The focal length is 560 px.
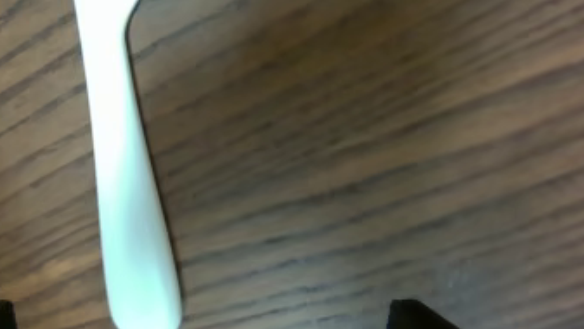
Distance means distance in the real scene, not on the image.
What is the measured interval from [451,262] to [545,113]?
47 millimetres

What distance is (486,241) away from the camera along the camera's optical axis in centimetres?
16.8

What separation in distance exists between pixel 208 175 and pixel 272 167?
18 millimetres

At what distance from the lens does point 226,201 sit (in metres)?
0.162

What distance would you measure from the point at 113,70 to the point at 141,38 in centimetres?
1.2

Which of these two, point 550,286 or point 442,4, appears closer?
point 442,4

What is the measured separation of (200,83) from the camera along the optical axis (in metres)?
0.150

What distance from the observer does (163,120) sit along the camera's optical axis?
0.154 meters

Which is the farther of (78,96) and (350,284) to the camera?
(350,284)

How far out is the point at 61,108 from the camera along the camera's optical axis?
0.497 feet

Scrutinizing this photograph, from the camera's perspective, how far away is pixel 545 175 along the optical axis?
16.2 centimetres

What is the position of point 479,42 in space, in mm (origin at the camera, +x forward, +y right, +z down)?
(149, 46, -31)

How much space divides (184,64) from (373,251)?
75 millimetres

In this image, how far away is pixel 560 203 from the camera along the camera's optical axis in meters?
0.164

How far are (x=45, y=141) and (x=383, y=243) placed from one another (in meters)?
0.101

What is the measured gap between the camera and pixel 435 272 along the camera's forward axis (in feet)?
0.560

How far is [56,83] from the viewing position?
0.489 feet

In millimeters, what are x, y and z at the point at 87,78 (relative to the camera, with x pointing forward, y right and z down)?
(149, -57, -24)

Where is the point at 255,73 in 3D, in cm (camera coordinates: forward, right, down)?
(15.0, -1.0, -2.4)

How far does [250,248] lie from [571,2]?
0.341ft

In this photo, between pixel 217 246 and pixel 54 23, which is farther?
pixel 217 246
